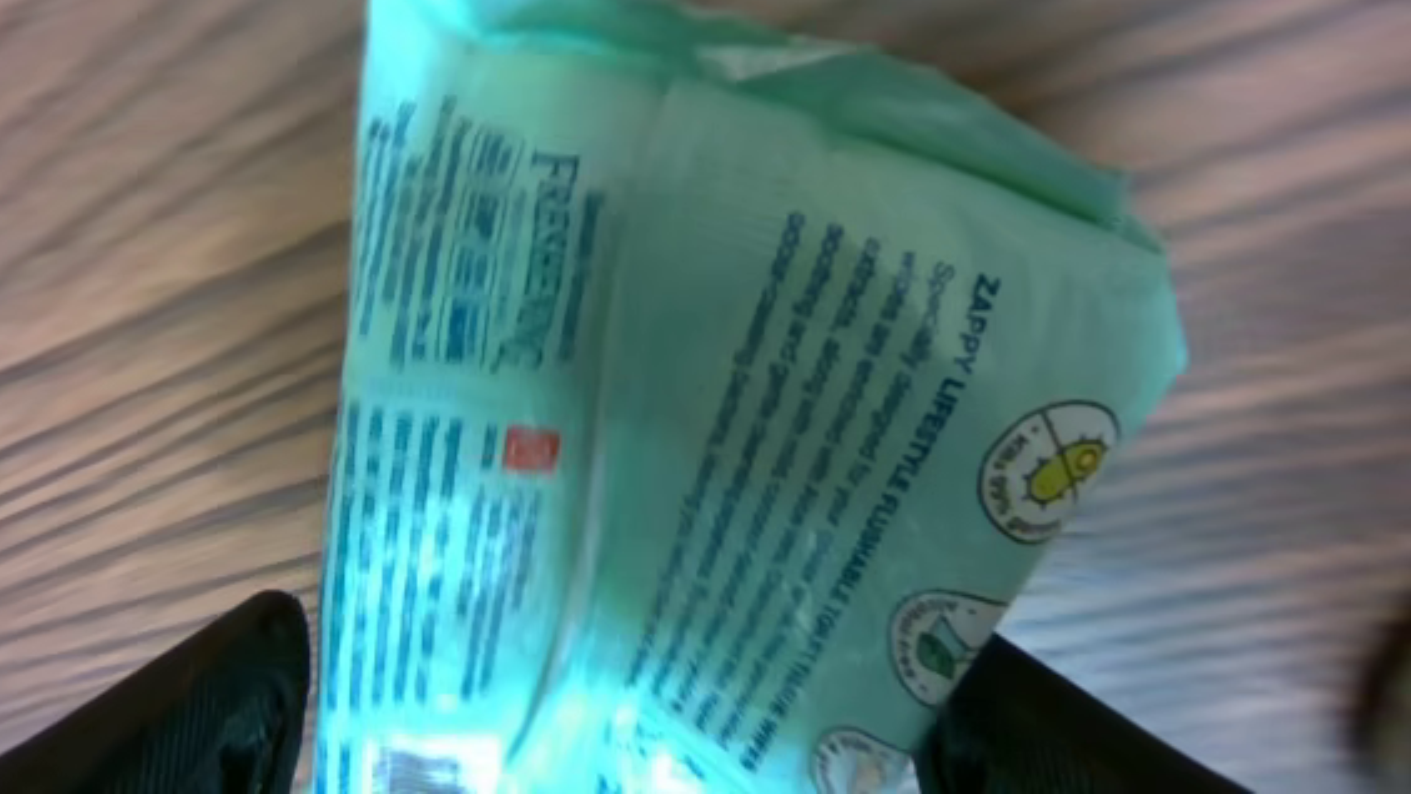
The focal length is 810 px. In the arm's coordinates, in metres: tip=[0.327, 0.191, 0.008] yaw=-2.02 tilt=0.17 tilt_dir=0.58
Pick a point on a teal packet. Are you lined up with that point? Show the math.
Teal packet: at (762, 358)
Where the gripper would land: (626, 562)
Offset right in the picture ≈ 0.015 m
Offset up in the picture ≈ 0.037 m
Picture right, in the arm's axes = (cos(yaw), sin(yaw)) = (cos(-2.02), sin(-2.02)) = (-0.434, -0.901)
Picture up, in the arm's axes = (-sin(yaw), cos(yaw)) = (0.901, -0.434)
Move = offset right × picture right + offset up × picture up = 0.015 × (-0.434, -0.901) + 0.037 × (0.901, -0.434) = (0.027, -0.030) m
Goal = tip + move = (0.327, 0.191) + (0.027, -0.030) = (0.354, 0.161) m
Distance to move = √(0.027² + (-0.030)²) = 0.040 m
Lined up (within 0.02 m)? 0.040 ≥ 0.02, so no
